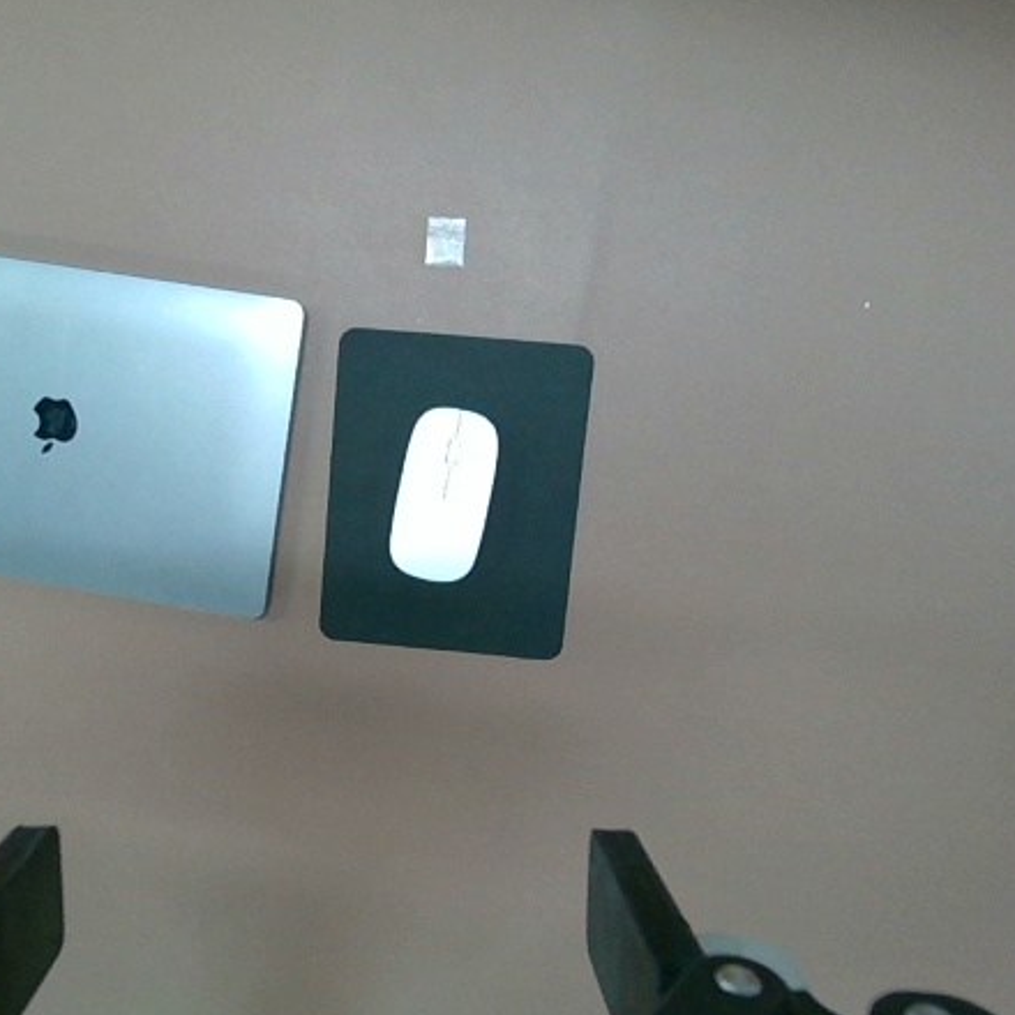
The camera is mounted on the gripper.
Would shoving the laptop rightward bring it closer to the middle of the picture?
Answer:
yes
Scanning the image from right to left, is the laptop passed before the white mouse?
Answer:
no
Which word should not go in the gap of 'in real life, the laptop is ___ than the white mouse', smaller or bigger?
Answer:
smaller
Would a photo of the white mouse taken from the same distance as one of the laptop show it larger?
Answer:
no
